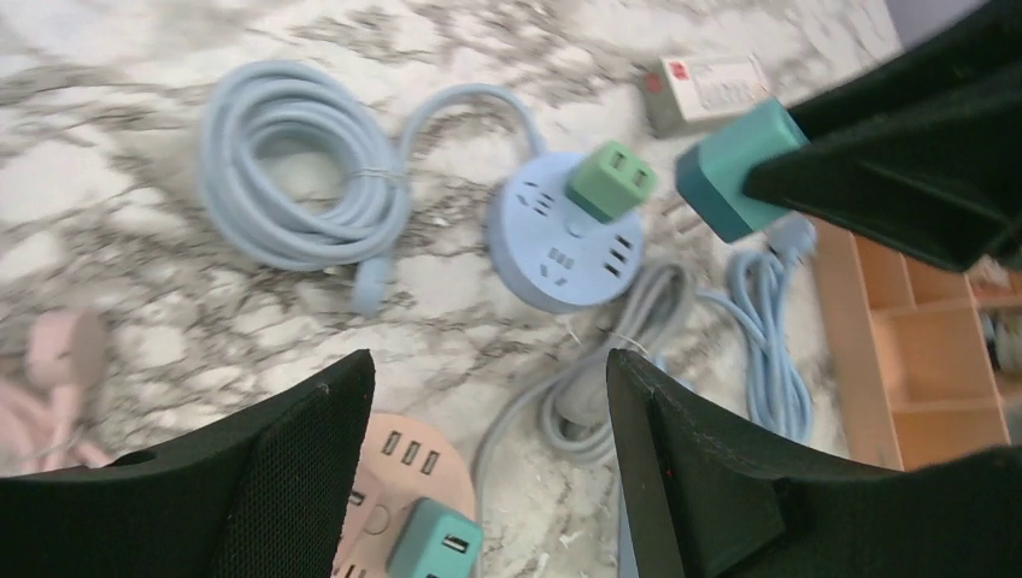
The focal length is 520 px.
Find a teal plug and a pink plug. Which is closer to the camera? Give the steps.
Teal plug: pixel (611, 183), depth ≈ 31.9 cm
Pink plug: pixel (65, 360), depth ≈ 22.4 cm
Depths: 22.4 < 31.9
Closer: pink plug
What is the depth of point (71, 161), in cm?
26.8
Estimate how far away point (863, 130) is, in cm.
17.6
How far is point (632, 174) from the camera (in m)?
0.32
